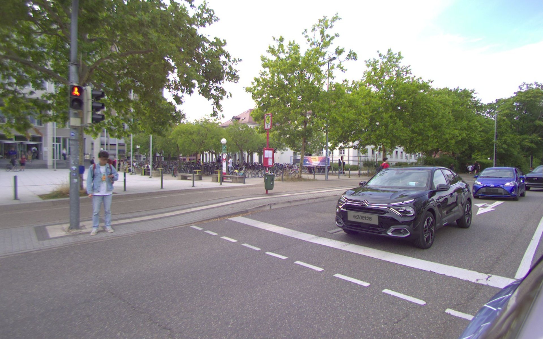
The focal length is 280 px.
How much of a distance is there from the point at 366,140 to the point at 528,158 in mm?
45843

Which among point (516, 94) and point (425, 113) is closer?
point (425, 113)

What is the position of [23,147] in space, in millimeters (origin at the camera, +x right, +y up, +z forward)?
(-35724, 2575, 40968)

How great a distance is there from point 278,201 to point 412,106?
23.2 m

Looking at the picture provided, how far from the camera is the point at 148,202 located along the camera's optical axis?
9.67 meters

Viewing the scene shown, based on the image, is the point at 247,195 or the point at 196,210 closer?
the point at 196,210

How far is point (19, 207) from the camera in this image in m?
8.51

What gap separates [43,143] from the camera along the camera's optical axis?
4163 cm

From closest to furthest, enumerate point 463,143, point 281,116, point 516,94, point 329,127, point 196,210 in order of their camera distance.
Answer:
point 196,210 < point 329,127 < point 281,116 < point 463,143 < point 516,94

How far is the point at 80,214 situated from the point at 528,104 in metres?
66.8

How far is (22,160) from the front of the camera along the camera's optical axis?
32415 mm

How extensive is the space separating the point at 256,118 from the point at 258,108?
0.66 meters

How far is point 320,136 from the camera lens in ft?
128

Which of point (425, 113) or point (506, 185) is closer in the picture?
point (506, 185)

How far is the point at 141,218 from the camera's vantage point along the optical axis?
7.75 meters

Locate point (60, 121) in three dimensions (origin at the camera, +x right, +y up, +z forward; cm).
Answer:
(-966, 200, 1305)

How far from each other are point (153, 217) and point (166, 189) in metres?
5.34

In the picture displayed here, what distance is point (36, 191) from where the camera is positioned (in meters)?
14.2

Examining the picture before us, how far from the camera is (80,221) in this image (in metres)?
7.29

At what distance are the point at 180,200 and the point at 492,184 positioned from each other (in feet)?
45.0

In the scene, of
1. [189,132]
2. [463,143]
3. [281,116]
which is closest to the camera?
[281,116]

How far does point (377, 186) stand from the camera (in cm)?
613

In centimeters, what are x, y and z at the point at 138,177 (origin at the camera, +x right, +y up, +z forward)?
(-1210, -105, 2626)
